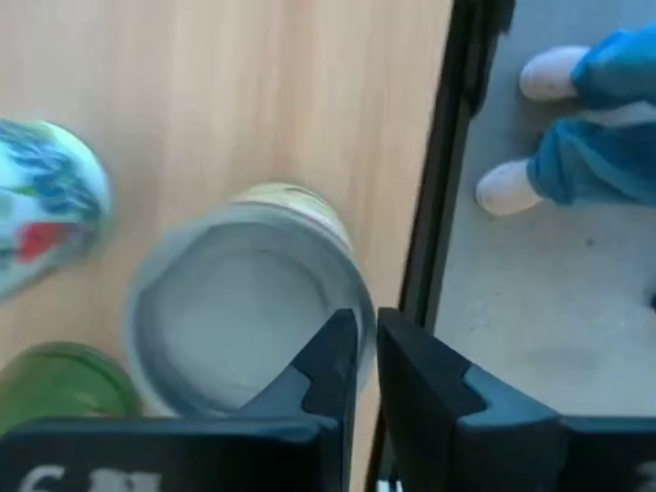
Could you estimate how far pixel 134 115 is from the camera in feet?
0.580

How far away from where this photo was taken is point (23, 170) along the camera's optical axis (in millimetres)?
129

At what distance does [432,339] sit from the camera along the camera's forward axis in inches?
3.36

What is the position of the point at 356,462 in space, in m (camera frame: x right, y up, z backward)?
(0.014, -0.111, -0.224)

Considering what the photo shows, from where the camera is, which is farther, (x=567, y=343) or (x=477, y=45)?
(x=567, y=343)

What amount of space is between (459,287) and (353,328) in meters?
1.074

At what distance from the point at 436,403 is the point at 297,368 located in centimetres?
2.2

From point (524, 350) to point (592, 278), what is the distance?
24.8 centimetres

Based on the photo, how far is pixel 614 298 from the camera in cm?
112.1

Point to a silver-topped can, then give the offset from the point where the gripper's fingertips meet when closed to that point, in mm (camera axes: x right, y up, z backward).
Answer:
[242,321], offset (-32, -1, -13)

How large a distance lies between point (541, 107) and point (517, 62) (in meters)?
0.117

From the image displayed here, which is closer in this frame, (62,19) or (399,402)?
(399,402)

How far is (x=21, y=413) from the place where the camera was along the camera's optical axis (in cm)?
14.3

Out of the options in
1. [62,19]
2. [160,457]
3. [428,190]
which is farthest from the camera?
[428,190]

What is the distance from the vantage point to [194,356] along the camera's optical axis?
0.401 feet

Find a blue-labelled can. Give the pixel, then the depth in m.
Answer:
(2, 234), 0.114 m

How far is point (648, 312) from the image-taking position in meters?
1.130

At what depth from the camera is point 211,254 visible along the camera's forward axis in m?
0.118

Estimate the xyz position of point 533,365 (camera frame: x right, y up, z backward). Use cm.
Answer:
(54.1, -31.5, -116.7)
